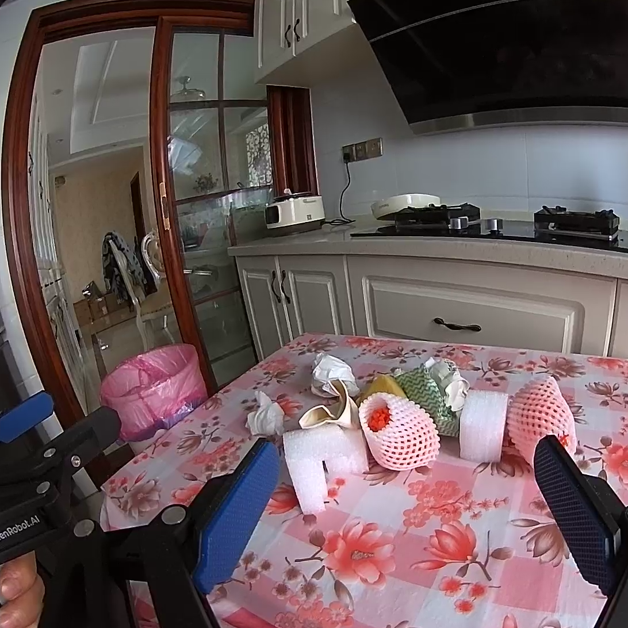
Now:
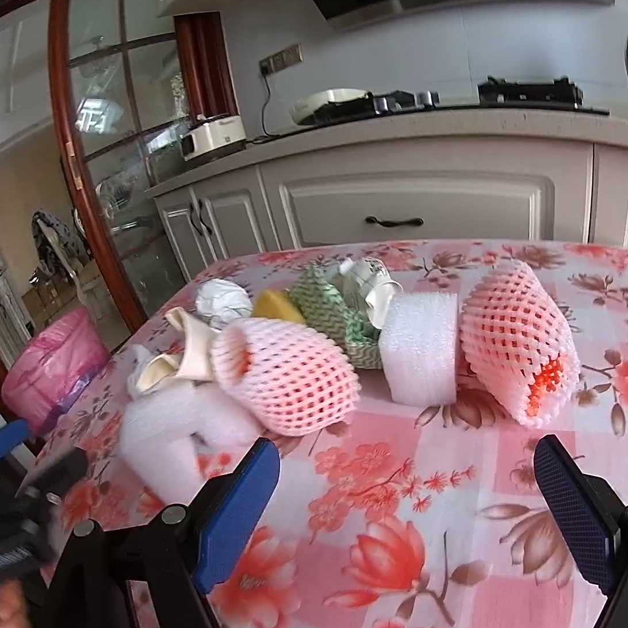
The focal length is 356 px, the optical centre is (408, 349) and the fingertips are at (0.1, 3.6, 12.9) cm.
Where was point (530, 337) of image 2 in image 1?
[549, 423]
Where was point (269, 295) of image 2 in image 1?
[386, 378]
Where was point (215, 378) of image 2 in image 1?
[356, 426]
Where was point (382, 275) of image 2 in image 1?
[456, 374]
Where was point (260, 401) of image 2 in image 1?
[386, 443]
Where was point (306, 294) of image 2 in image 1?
[412, 382]
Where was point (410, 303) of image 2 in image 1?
[479, 397]
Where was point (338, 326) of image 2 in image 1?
[432, 406]
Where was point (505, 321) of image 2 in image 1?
[535, 413]
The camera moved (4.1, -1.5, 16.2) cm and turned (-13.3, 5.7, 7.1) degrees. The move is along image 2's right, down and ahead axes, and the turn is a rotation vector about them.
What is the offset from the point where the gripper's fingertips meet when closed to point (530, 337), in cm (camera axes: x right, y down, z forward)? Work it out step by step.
Same point in image 1: (549, 423)
Lens distortion: too large to triangulate
Estimated depth ≈ 20.8 cm
Right of the camera ≈ 7.4 cm
Down from the camera ≈ -0.7 cm
Offset = (right, down, depth) - fingertips = (7.4, -0.7, 20.8) - (0.1, 3.6, 12.9) = (7.3, -4.3, 7.9) cm
Between the fingers? no
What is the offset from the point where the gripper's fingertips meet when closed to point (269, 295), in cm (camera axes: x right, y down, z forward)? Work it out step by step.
Same point in image 1: (386, 378)
Lens distortion: too large to triangulate
Estimated depth ≈ 27.8 cm
Right of the camera ≈ -11.6 cm
Down from the camera ≈ -4.5 cm
Offset = (right, down, depth) - fingertips = (-11.6, -4.5, 27.8) - (0.1, 3.6, 12.9) = (-11.7, -8.1, 14.9) cm
Between the fingers? no
